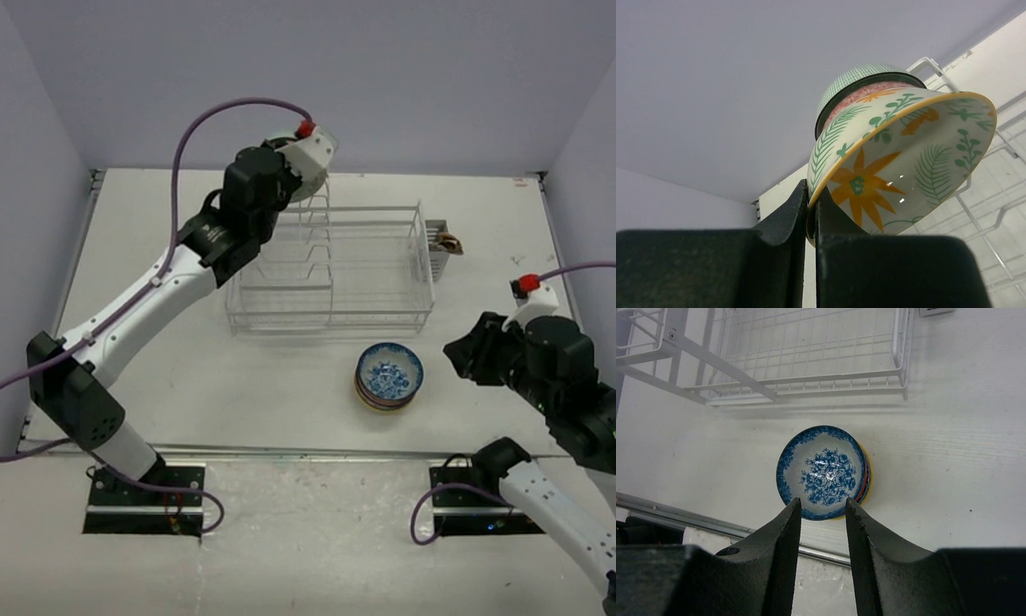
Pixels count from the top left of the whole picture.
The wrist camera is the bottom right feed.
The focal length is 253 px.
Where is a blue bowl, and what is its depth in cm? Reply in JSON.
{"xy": [824, 471], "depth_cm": 34.8}
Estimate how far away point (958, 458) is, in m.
0.341
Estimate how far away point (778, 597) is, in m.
0.073
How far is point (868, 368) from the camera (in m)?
0.407
